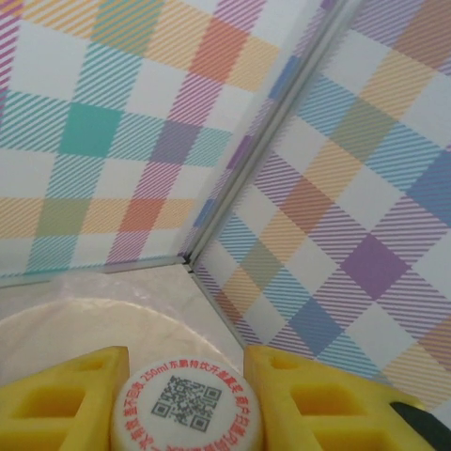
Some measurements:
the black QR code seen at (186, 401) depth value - 7.0 centimeters.
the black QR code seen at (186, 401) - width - 1.1 centimeters.
